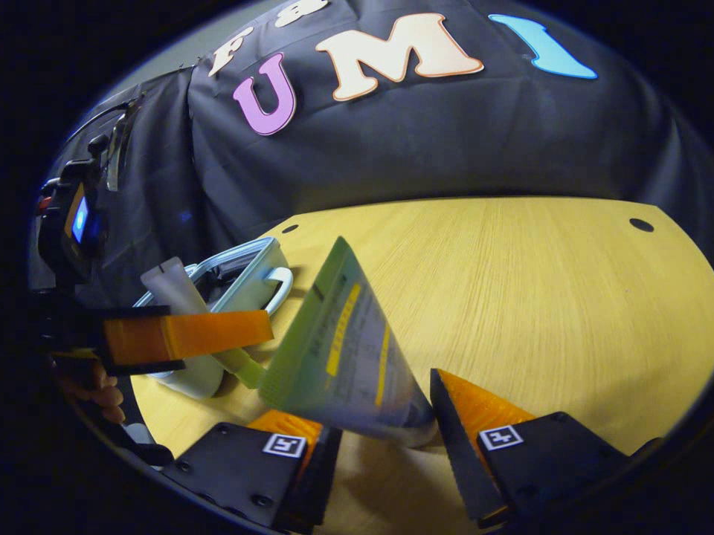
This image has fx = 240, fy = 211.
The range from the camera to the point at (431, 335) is 8.0 inches.
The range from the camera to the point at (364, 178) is 23.5 inches.
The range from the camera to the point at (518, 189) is 16.5 inches.
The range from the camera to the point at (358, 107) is 18.2 inches.
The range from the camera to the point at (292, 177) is 27.4 inches.
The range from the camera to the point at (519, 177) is 15.7 inches.
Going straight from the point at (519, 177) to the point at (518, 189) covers 1.3 inches.
